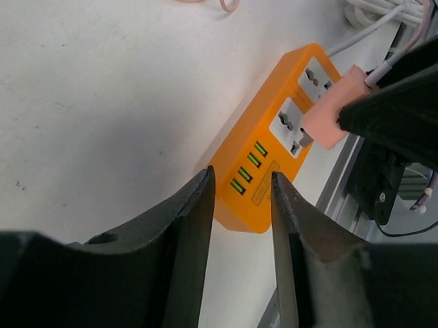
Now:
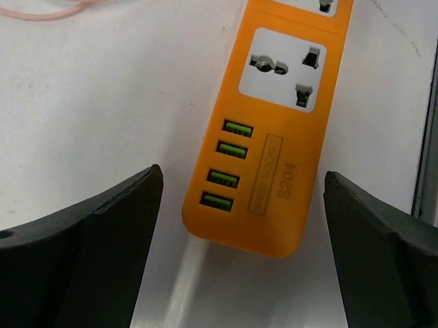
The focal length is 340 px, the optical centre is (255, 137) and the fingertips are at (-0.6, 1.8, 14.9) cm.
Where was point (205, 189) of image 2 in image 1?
[235, 177]
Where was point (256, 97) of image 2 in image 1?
[275, 136]
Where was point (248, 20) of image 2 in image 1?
[285, 89]
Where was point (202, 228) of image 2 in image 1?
[226, 199]
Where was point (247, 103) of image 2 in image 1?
[270, 137]
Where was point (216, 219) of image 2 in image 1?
[235, 197]
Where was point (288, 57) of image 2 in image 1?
[295, 122]
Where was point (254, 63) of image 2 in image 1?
[280, 116]
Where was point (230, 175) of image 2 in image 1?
[248, 174]
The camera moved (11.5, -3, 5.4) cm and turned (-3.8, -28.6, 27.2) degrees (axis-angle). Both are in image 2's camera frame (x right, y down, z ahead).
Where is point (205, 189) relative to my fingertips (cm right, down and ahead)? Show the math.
Same point in image 1: (235, 177)
Lens distortion: small
Corrected for the turn = (235, 177) rotated by (3.8, 28.6, -27.2) degrees = (426, 120)
Disparity in x = 426 - 205 = 221 px
Pixels from centre = 426 - 255 = 171 px
Depth = (focal length * move right - pixels from centre * move ahead) / disparity = (340 * 11.5 - 171 * 5.4) / 221 = (3910 - 923.4) / 221 = 2986.6 / 221 = 13.5 cm
Right of the camera = (x - centre x) * depth / focal length = (205 - 255) * 13.5 / 340 = -2.0 cm
Down from the camera = (y - centre y) * depth / focal length = (189 - 137) * 13.5 / 340 = 2.1 cm
Offset = (right, down, depth) - fingertips = (-2.0, 2.1, 13.5) - (-0.6, 1.8, 14.9) = (-1.4, 0.3, -1.4) cm
Between the fingers? yes
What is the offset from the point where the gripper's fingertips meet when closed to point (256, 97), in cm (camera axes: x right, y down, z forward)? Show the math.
Same point in image 1: (275, 136)
Lens distortion: small
Corrected for the turn = (275, 136) rotated by (3.8, 28.6, -27.2) degrees = (451, 56)
Disparity in x = 451 - 256 = 195 px
Pixels from centre = 451 - 255 = 196 px
Depth = (focal length * move right - pixels from centre * move ahead) / disparity = (340 * 11.5 - 196 * 5.4) / 195 = (3910 - 1058.4) / 195 = 2851.6 / 195 = 14.6 cm
Right of the camera = (x - centre x) * depth / focal length = (256 - 255) * 14.6 / 340 = 0.0 cm
Down from the camera = (y - centre y) * depth / focal length = (97 - 137) * 14.6 / 340 = -1.7 cm
Offset = (right, down, depth) - fingertips = (0.0, -1.7, 14.6) - (-0.6, 1.8, 14.9) = (0.6, -3.5, -0.3) cm
Between the fingers? no
